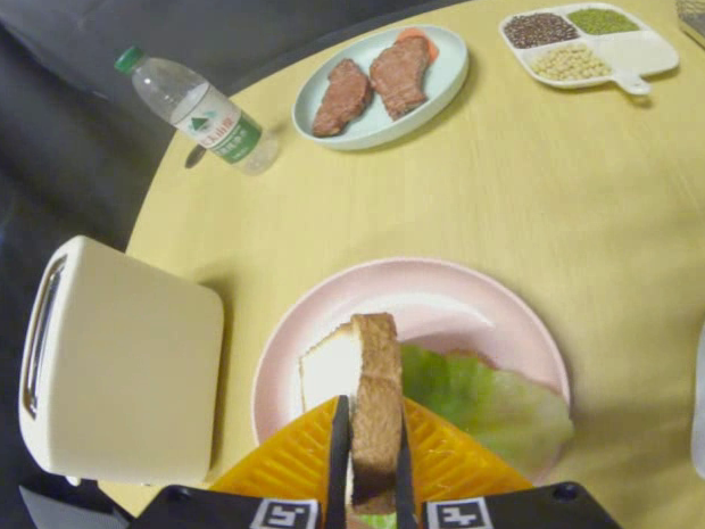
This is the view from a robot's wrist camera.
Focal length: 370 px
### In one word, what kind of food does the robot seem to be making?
Sandwich

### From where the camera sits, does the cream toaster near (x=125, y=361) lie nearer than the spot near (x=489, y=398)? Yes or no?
no

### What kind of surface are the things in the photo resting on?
They are resting on a light yellow tabletop with a curved edge.

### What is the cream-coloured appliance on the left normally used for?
It is normally used for toasting slices of bread.

